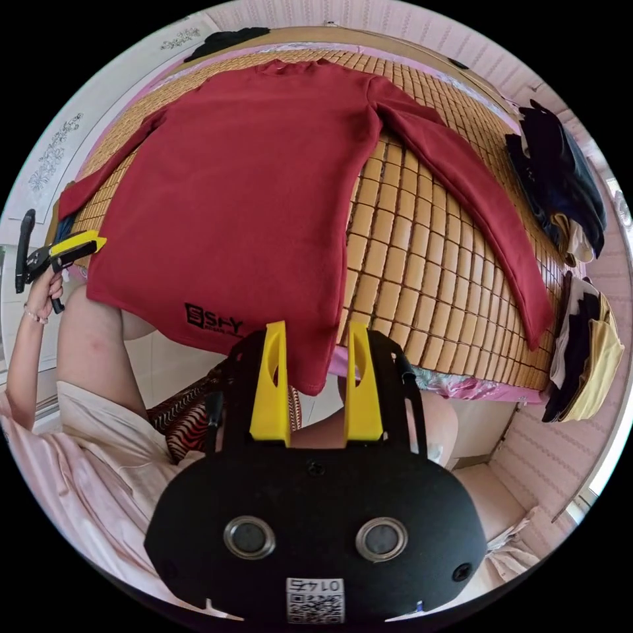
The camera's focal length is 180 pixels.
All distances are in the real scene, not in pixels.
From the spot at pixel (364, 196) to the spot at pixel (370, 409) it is 208 mm.
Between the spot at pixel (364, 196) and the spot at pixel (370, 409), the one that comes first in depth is the spot at pixel (370, 409).
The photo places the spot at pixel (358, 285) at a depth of 184 mm.
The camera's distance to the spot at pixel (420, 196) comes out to 173 mm.
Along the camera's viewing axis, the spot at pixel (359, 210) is 177 mm out.
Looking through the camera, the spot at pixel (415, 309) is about 185 mm away.
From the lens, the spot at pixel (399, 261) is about 180 mm away.
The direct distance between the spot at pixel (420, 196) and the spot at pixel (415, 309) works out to 141 mm.
